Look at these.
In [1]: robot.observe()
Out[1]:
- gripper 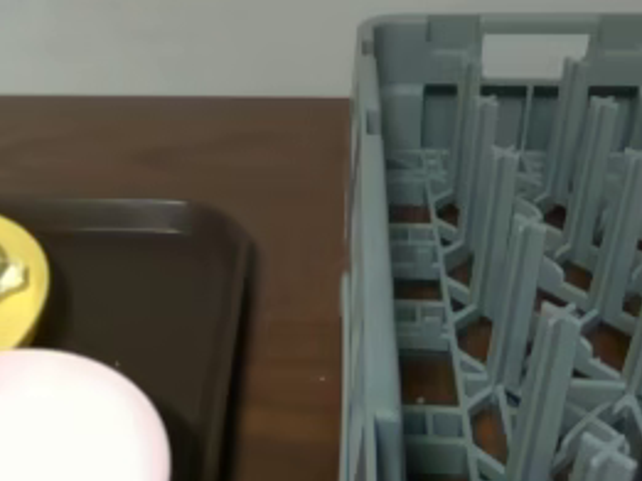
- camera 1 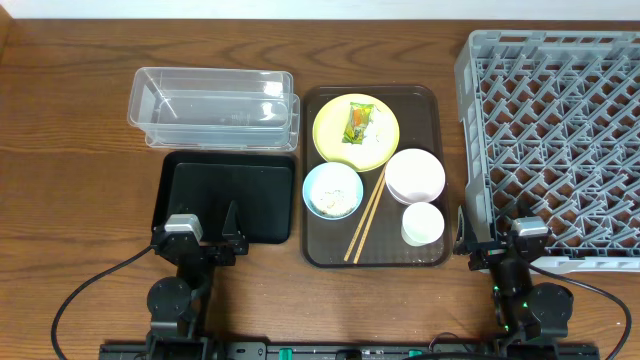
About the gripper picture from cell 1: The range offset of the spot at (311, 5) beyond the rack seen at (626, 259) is 20.4 centimetres.
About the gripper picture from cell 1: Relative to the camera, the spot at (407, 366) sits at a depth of 35.1 centimetres.
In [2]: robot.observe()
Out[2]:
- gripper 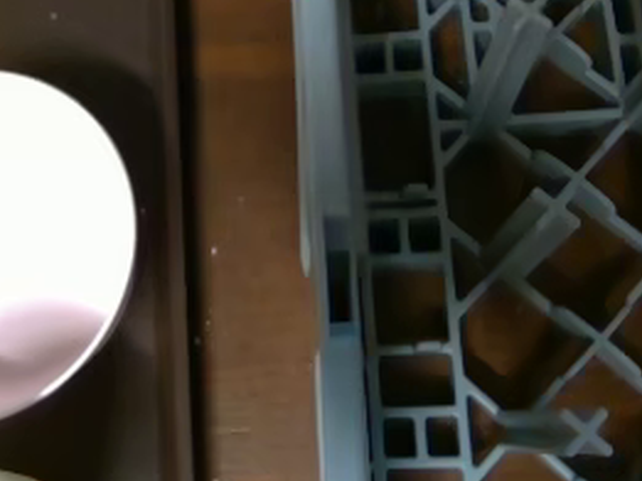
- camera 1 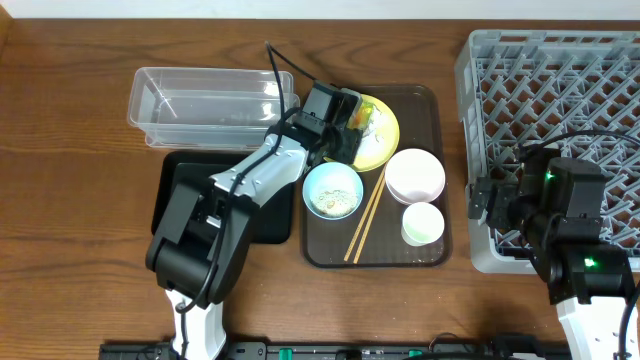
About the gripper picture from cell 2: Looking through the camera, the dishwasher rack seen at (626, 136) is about 29.2 centimetres away.
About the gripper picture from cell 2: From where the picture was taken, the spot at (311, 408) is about 28.1 centimetres away.
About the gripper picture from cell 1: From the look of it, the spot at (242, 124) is 56.9 centimetres from the camera.
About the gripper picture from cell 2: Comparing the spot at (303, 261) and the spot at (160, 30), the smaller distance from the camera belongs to the spot at (303, 261).
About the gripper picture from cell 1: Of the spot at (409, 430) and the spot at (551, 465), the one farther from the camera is the spot at (409, 430).
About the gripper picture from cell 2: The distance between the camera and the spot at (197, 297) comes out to 29.0 centimetres.
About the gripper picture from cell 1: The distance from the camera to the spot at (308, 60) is 59.1 centimetres.
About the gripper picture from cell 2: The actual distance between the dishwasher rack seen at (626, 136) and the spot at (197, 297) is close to 16.2 centimetres.
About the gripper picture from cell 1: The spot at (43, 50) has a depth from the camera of 58.8 centimetres.
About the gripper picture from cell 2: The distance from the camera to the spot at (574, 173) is 28.1 centimetres.
